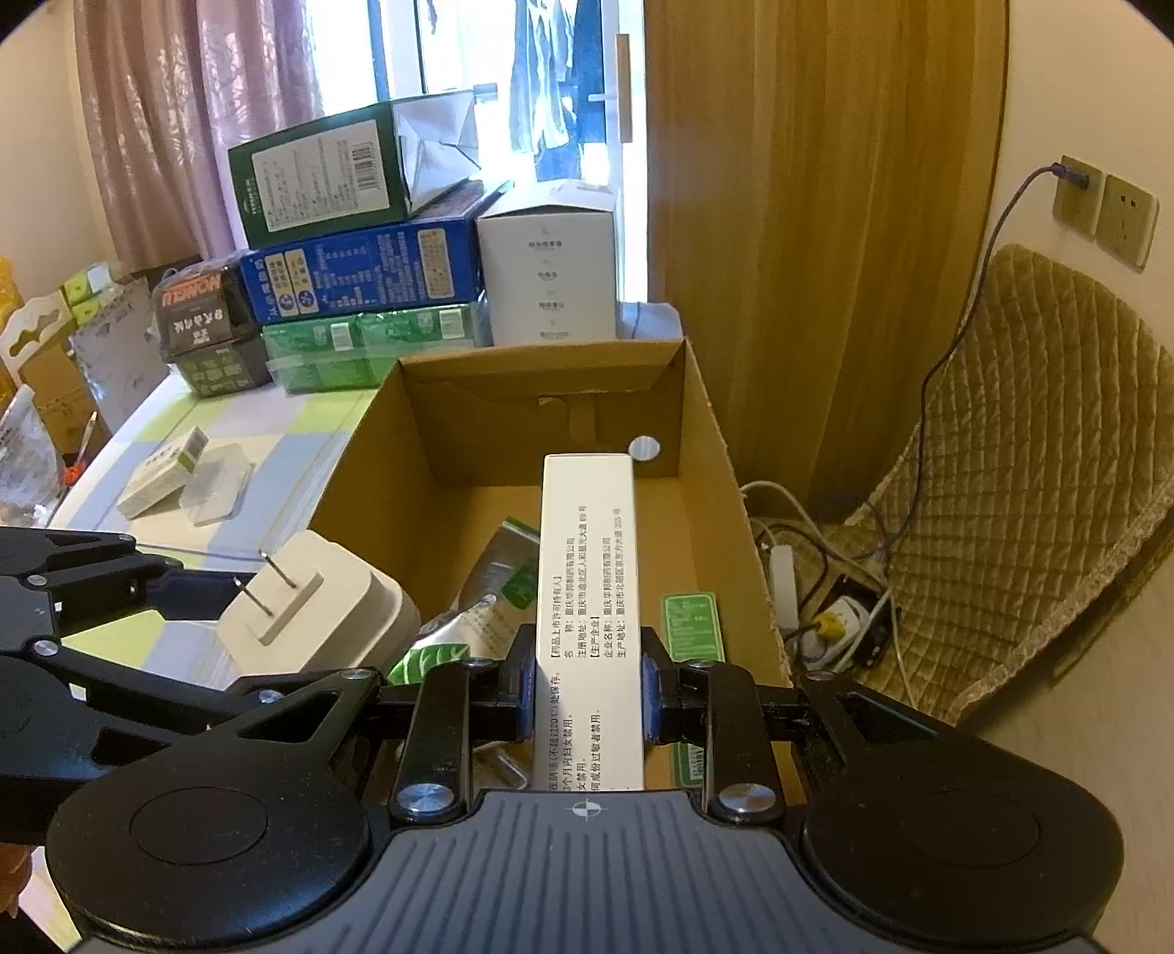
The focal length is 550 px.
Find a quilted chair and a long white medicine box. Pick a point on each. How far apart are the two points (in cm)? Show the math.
Quilted chair: pixel (1028, 470), depth ≈ 47.3 cm
Long white medicine box: pixel (587, 586), depth ≈ 12.9 cm
Offset across the image ≈ 50.3 cm
Depth offset = 47.3 - 12.9 = 34.4 cm
Straight-line distance = sqrt(offset across the image^2 + depth offset^2) = sqrt(50.3^2 + 34.4^2) = 60.9 cm
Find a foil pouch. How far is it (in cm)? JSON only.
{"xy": [498, 586], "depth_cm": 33.0}
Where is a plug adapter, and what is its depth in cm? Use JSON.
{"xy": [316, 609], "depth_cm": 15.9}
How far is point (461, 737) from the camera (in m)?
0.070
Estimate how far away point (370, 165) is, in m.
0.412
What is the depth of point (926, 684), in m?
0.618
